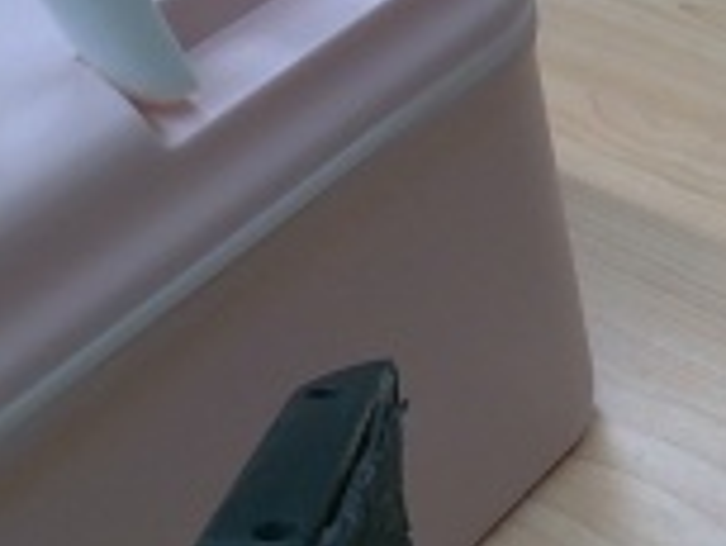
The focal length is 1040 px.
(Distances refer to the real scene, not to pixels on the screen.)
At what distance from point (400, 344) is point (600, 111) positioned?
0.650 feet

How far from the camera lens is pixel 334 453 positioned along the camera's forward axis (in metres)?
0.09

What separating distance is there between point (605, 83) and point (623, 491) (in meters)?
0.18

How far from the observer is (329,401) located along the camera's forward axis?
0.316 ft

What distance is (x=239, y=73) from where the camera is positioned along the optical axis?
0.17m

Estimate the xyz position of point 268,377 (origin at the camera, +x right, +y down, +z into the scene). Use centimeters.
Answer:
(-1.6, 1.8, 18.5)

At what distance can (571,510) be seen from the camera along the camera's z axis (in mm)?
261

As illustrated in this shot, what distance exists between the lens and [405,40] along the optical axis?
6.93 inches

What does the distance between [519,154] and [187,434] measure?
0.270ft

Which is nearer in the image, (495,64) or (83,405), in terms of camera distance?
(83,405)

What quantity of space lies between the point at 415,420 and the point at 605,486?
0.07 m

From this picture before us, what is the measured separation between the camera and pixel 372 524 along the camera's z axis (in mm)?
85

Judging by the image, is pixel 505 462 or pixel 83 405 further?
pixel 505 462

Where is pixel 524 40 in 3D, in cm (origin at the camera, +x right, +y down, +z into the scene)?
(3.0, -4.2, 19.1)

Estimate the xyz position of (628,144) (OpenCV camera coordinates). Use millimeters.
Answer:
(93, -45, 354)

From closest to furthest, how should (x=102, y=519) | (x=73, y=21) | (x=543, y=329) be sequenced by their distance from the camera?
(x=73, y=21), (x=102, y=519), (x=543, y=329)

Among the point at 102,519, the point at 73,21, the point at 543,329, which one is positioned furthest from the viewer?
the point at 543,329

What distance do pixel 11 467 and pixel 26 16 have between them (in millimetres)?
70

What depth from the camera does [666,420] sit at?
27.1 cm

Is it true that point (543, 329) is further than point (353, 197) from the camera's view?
Yes

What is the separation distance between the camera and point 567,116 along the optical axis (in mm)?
375

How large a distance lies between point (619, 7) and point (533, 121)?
0.23 m

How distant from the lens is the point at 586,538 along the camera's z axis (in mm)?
254
